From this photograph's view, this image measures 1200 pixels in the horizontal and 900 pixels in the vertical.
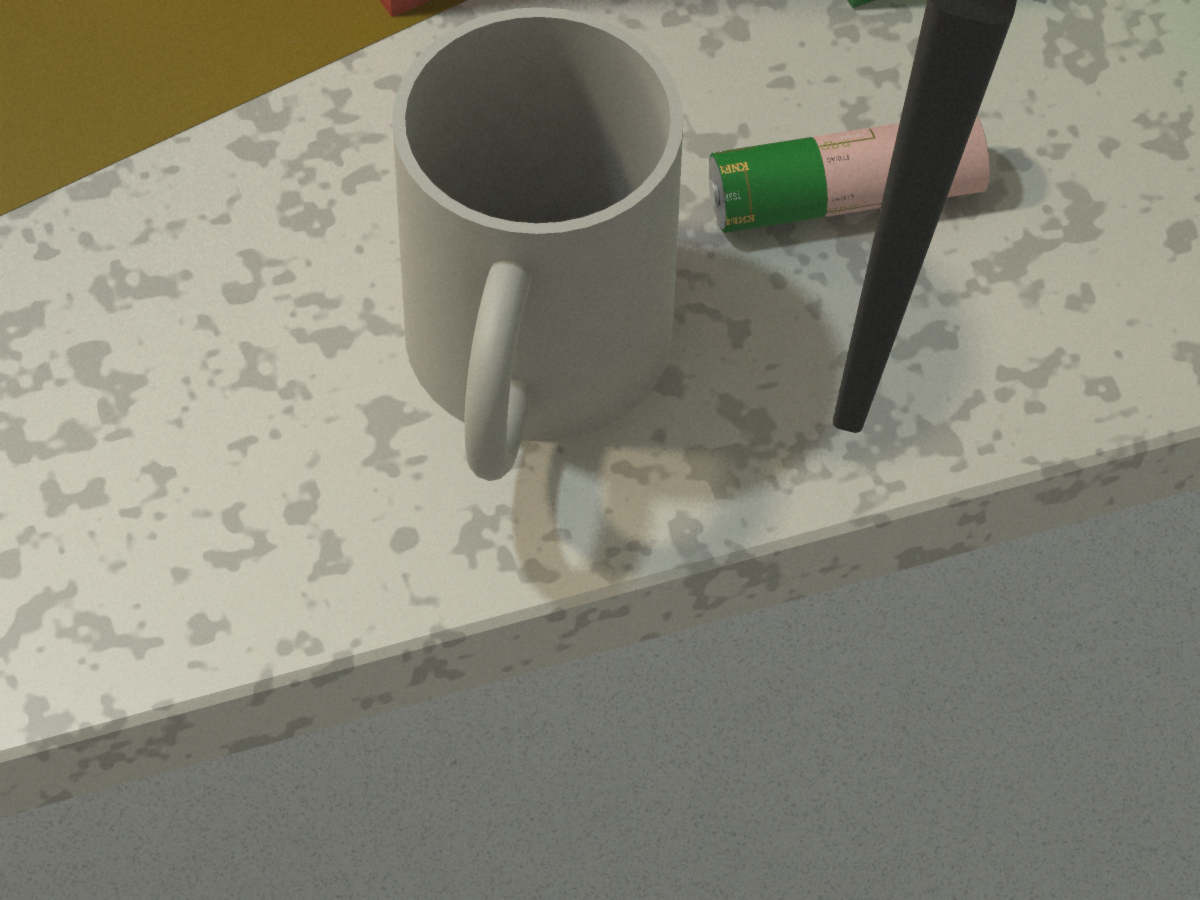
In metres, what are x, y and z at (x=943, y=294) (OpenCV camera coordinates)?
(0.088, -0.040, 0.887)

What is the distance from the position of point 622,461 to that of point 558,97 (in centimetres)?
9.1

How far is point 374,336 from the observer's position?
87.8 centimetres

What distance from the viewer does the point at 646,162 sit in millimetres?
849

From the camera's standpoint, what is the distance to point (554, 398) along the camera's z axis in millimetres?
845

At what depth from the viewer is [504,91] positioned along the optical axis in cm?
84.7

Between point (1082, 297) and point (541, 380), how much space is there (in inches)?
5.83

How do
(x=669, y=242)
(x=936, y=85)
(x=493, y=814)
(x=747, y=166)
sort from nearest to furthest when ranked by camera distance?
(x=936, y=85) → (x=669, y=242) → (x=747, y=166) → (x=493, y=814)

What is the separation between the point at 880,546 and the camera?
2.821 ft

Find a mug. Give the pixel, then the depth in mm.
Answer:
[537,288], 807 mm

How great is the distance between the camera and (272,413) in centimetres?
86.4

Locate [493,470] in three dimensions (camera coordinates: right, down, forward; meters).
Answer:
(-0.025, 0.005, 0.809)

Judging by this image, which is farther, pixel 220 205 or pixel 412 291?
pixel 220 205

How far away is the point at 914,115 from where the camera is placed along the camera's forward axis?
56.5 centimetres

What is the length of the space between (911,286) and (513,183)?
0.29 m

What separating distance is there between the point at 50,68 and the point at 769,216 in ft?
0.65

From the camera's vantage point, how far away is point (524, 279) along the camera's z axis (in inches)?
31.42

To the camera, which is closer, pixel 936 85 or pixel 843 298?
pixel 936 85
